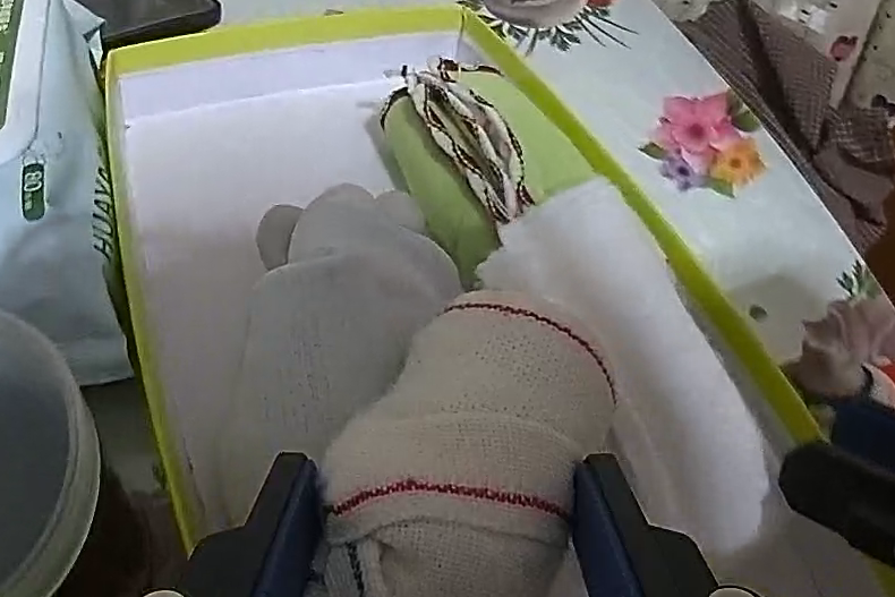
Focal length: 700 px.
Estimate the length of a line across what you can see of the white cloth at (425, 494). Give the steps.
Actual span ≈ 4.2 cm
Edges: (324, 458), (565, 544)
Span in the image = √((565 - 324)² + (544 - 458)²) = 256 px
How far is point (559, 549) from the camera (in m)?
0.110
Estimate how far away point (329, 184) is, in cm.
24.2
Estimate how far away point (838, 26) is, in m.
0.654
